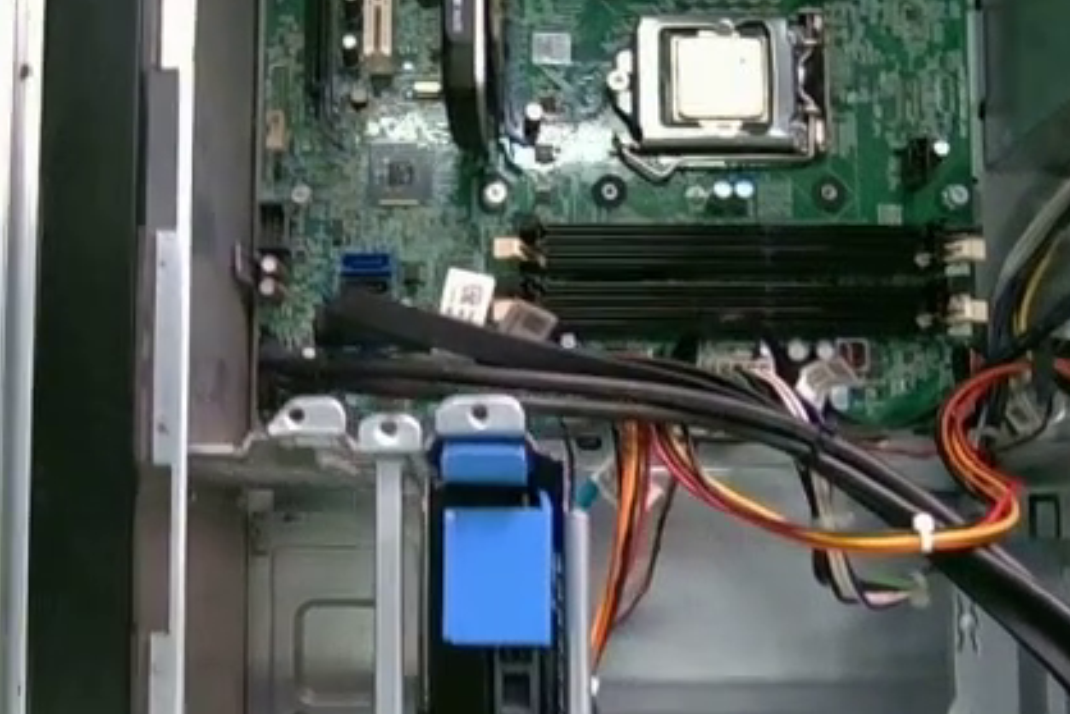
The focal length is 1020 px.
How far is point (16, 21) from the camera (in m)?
0.369
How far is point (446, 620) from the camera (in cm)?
19.6
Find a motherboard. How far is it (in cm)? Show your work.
Pixel: (607, 101)
Endpoints: (262, 140), (974, 140)
Size in pixels = 974 - 262 = 712 px
True size ≈ 24.5 cm
Depth = focal length · true size / size in pixels = 1020 · 24.5 / 712 = 35.1 cm
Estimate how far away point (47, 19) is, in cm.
18.9
